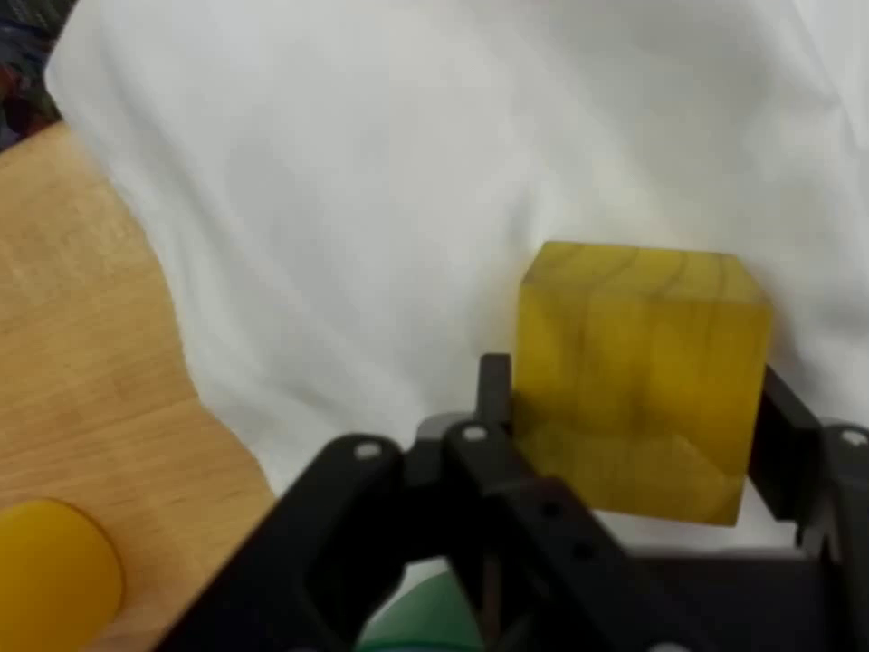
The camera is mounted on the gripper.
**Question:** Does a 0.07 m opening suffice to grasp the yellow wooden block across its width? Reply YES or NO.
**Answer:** YES.

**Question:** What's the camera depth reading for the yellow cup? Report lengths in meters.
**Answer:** 0.222

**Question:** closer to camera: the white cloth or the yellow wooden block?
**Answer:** yellow wooden block

